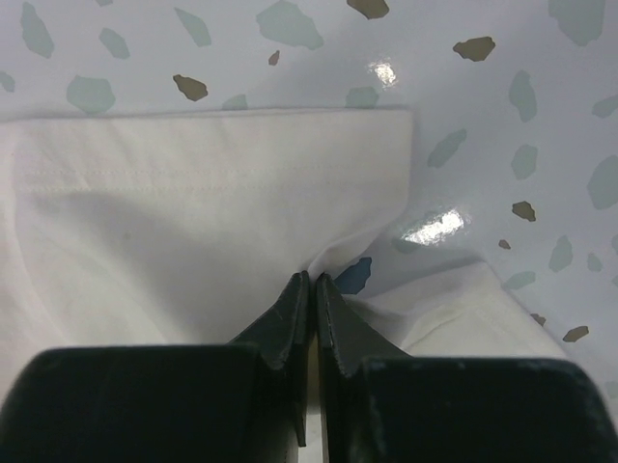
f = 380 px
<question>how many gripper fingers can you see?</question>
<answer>two fingers</answer>
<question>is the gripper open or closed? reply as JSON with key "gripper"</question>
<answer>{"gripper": "closed"}</answer>
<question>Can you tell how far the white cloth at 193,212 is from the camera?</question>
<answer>Estimated at 14.5 centimeters.</answer>
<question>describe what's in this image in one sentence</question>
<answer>Two dark gripper fingers are at a piece of white fabric with a stitched hem, which lies on a shiny pale surface with grey-green and brown speckles.</answer>
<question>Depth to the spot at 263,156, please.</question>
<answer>It's 13.8 centimeters away.</answer>
